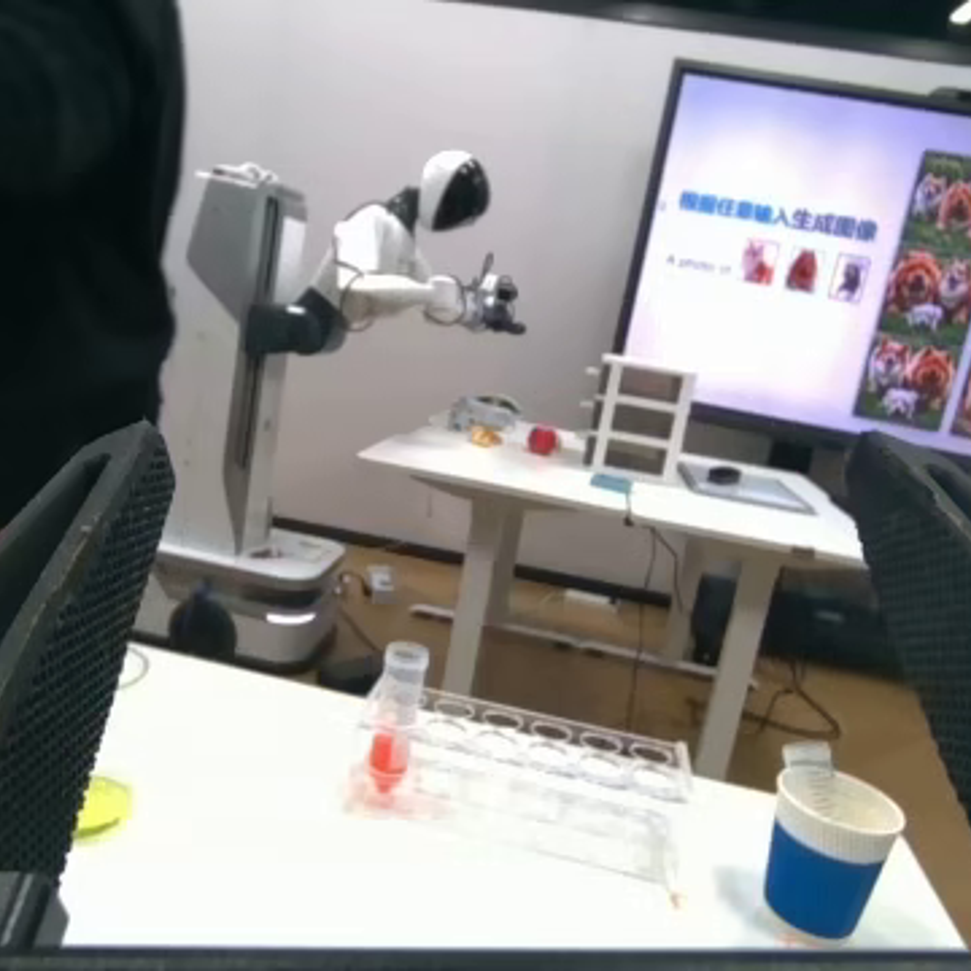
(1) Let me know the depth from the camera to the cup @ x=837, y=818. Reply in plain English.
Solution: From the lens, the cup @ x=837, y=818 is about 58.0 cm away.
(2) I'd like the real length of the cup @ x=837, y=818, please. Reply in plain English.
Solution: The object referred to as the cup @ x=837, y=818 is roughly 10.5 cm long.
